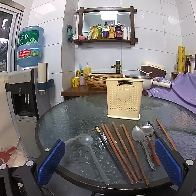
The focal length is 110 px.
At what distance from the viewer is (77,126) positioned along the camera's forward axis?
15.32 inches

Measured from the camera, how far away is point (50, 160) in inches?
3.13

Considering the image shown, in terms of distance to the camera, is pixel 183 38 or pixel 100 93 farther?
pixel 183 38

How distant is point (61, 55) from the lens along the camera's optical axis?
3.275 ft

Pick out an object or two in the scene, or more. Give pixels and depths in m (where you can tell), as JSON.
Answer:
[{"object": "cream perforated utensil holder", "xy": [123, 98], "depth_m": 0.409}, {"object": "clear plastic ladle", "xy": [92, 152]}, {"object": "wooden-handled spoon", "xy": [147, 129], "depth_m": 0.307}, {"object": "water dispenser", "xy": [26, 98]}, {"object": "metal spoon", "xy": [137, 136], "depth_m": 0.288}, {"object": "round glass table", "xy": [74, 119]}]

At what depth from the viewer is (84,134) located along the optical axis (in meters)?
0.34

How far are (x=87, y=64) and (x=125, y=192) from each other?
1.38 meters

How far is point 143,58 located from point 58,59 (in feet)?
3.25

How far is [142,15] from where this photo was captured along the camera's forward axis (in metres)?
1.11

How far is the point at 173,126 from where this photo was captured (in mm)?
339

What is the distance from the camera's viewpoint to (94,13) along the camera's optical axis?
1187 millimetres

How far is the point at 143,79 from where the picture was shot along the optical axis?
908 millimetres

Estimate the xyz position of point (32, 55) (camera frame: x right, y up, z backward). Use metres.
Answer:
(-0.587, 0.380, -0.813)

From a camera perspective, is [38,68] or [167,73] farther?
[167,73]

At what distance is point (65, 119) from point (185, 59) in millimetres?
1438

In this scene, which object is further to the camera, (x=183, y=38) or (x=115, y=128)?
(x=183, y=38)

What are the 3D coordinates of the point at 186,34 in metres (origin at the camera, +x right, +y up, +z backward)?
(1.136, 0.904, -0.951)

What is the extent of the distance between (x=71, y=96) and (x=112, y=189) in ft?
3.13
